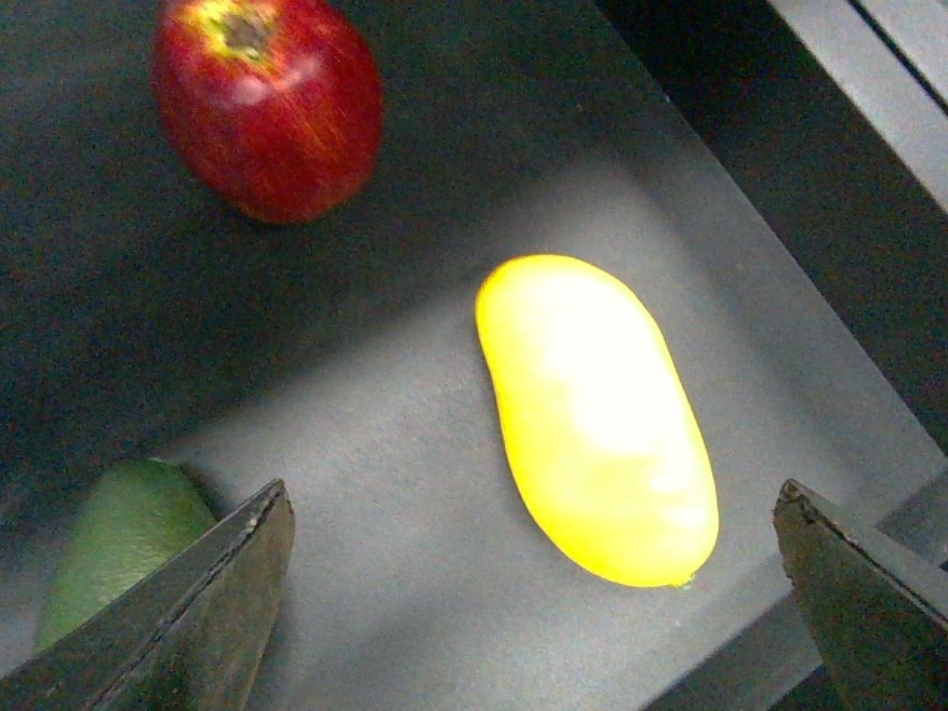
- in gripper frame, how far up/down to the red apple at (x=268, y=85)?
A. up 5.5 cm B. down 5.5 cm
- A
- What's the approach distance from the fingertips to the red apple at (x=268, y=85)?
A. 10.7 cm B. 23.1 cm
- A
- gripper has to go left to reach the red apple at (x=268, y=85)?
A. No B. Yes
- B
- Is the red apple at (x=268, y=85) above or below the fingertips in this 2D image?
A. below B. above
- B
